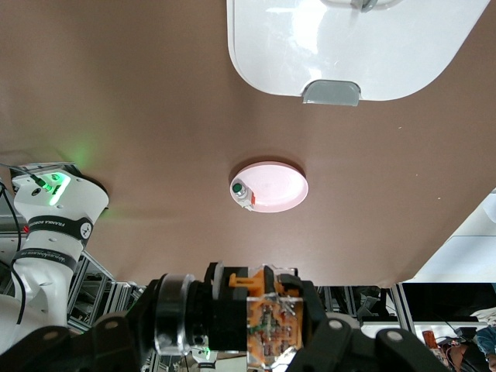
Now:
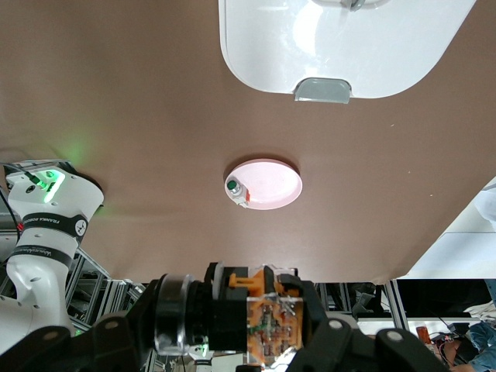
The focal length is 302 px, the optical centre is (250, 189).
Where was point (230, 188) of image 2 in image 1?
[235, 191]
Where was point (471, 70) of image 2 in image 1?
[481, 71]
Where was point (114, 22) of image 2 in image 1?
[120, 24]
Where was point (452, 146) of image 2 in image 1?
[461, 148]
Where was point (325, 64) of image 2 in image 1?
[335, 66]
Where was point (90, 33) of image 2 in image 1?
[96, 36]
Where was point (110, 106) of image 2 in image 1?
[116, 109]
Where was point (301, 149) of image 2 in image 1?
[307, 151]
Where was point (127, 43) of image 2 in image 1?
[133, 45]
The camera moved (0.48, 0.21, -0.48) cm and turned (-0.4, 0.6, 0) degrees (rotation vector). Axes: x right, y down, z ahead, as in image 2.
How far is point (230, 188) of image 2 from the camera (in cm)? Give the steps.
Same point in image 1: (235, 191)
Lens distortion: small
With the camera's turn undone = (235, 191) rotated by (0.4, -0.6, 0) degrees = (232, 189)
Shift in x = 232 - 230 = 2 px, too small to triangulate
Depth by eye ≈ 70.7 cm
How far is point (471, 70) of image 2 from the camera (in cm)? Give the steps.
Same point in image 1: (481, 71)
Lens distortion: small
With the camera's turn undone = (481, 71) rotated by (0.4, -0.6, 0) degrees = (477, 70)
Shift in x = 477 - 471 = 6 px, too small to triangulate
Depth by eye ≈ 48.6 cm
